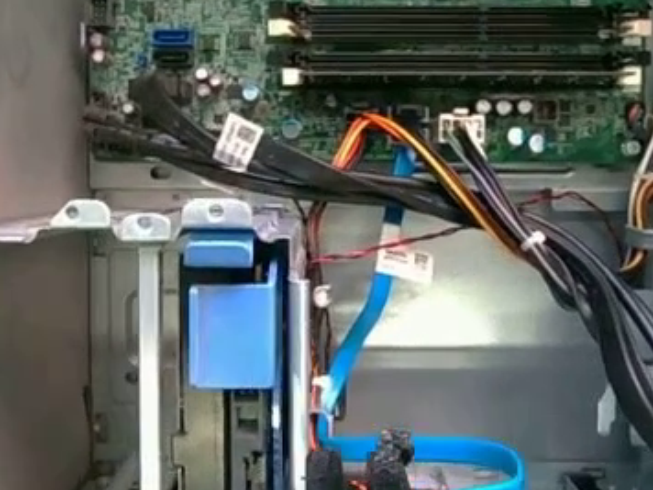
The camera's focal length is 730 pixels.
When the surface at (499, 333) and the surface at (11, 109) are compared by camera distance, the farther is the surface at (499, 333).
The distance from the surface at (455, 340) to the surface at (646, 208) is 4.0 inches.
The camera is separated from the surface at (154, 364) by 7.3 inches.
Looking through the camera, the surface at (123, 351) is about 13.4 inches away.
